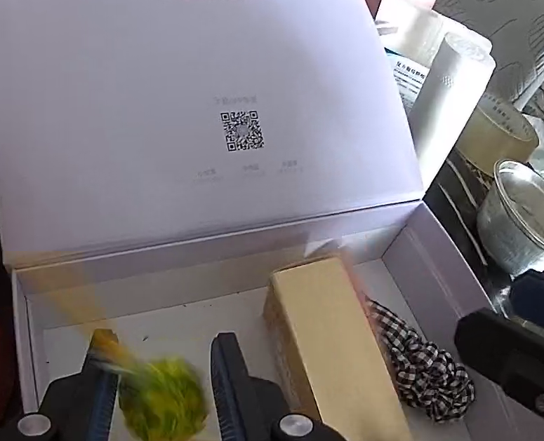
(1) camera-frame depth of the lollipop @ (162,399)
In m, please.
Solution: About 0.095 metres from the camera.
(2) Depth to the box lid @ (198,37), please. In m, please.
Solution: Roughly 0.194 metres.
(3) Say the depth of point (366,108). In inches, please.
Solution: 9.1 inches or so.
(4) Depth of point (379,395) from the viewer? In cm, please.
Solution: Close to 16.8 centimetres.
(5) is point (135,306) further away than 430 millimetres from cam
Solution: nope
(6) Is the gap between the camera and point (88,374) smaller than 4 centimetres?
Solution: nope
